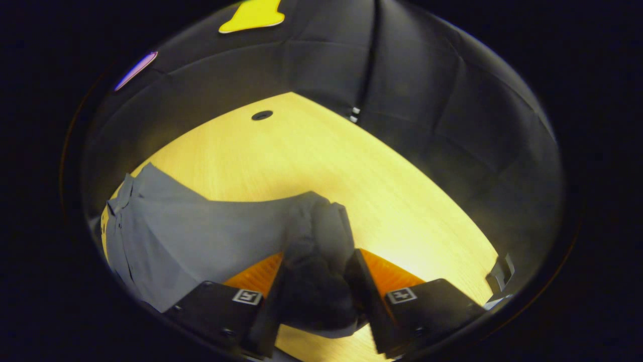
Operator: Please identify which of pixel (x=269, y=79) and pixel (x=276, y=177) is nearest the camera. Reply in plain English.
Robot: Of the two, pixel (x=269, y=79) and pixel (x=276, y=177), the one nearest the camera is pixel (x=276, y=177).
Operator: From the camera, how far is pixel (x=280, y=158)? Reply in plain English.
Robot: From where the picture was taken, pixel (x=280, y=158) is about 0.231 m away.
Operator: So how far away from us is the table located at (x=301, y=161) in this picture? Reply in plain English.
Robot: In camera coordinates, the table located at (x=301, y=161) has a depth of 0.227 m.
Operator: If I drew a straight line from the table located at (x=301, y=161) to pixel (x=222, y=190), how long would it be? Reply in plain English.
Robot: The distance of the table located at (x=301, y=161) from pixel (x=222, y=190) is about 0.125 m.
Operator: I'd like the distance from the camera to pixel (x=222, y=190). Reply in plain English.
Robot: The picture puts pixel (x=222, y=190) at a depth of 0.194 m.
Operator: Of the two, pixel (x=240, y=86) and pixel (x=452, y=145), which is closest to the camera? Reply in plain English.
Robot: Between pixel (x=240, y=86) and pixel (x=452, y=145), the lens is nearest to pixel (x=240, y=86).
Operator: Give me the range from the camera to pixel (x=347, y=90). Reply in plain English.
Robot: By my estimate, pixel (x=347, y=90) is 0.506 m from the camera.
